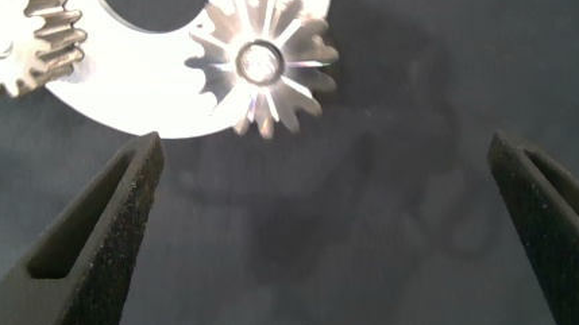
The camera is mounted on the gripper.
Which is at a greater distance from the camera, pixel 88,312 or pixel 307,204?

Pixel 307,204 is further.

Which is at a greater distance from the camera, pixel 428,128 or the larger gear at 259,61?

Pixel 428,128 is further.

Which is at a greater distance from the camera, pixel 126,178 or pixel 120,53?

Pixel 120,53 is further.

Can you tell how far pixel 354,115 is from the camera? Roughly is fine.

Pixel 354,115 sits about 190 mm away.

